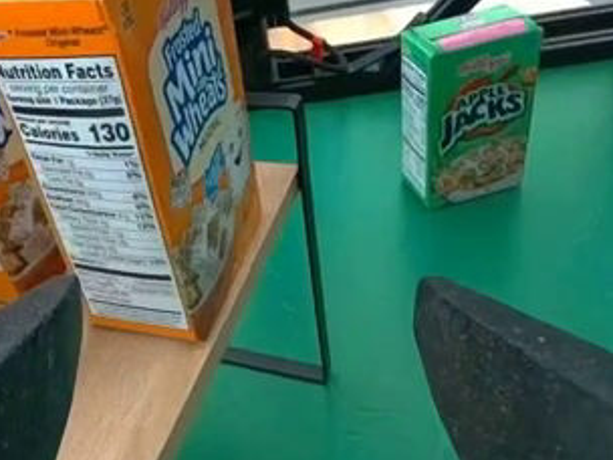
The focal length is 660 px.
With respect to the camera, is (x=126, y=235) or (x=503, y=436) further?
(x=126, y=235)

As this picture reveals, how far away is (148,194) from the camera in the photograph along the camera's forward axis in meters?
0.168

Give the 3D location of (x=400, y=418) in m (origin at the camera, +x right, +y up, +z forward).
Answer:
(0.046, -0.097, 0.358)

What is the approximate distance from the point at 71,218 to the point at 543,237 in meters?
0.348

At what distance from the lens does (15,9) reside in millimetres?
138

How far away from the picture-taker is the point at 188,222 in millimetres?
188

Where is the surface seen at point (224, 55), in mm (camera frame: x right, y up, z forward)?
(-26, 56, 205)

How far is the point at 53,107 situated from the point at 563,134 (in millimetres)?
462

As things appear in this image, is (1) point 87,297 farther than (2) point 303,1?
No

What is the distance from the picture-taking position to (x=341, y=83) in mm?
602

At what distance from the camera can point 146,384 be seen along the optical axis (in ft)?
0.661

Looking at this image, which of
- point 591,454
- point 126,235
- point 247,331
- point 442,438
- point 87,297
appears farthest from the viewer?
point 247,331

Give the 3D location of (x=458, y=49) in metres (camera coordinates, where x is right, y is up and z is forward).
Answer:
(0.089, 0.109, 0.408)

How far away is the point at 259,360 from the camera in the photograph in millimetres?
389

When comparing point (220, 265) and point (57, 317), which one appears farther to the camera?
point (220, 265)

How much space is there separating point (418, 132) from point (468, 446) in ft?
1.223

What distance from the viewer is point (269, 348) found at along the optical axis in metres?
0.395

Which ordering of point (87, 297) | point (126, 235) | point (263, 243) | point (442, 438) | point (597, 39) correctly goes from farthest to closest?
point (597, 39) > point (442, 438) > point (263, 243) > point (87, 297) > point (126, 235)

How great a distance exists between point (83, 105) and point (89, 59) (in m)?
0.013

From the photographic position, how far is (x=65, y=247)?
19.2 cm

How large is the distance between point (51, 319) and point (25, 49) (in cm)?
8.8

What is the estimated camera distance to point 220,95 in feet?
0.669

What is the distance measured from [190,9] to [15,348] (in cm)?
12.8
